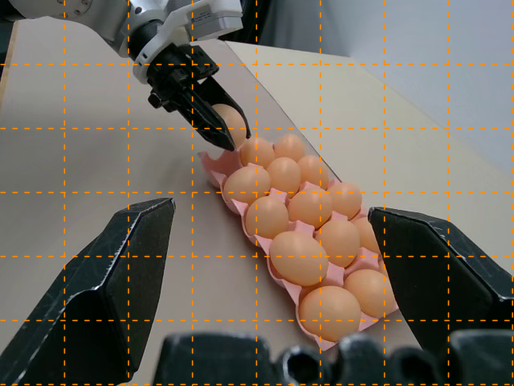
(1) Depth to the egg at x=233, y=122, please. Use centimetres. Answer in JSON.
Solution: {"value_cm": 31.2}
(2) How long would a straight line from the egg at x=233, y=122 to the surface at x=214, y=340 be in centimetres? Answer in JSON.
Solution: {"value_cm": 28.2}
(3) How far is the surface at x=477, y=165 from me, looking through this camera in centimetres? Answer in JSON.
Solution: {"value_cm": 59.2}
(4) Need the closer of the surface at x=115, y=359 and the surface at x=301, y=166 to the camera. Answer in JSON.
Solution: {"value": "surface at x=115, y=359"}
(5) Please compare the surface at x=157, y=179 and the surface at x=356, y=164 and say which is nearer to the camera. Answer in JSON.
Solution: {"value": "surface at x=157, y=179"}
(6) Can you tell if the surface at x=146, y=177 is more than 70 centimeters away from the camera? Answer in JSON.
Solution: {"value": false}
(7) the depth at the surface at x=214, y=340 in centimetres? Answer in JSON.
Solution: {"value_cm": 4.6}
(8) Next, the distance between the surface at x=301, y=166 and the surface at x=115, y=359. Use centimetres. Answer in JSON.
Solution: {"value_cm": 31.7}
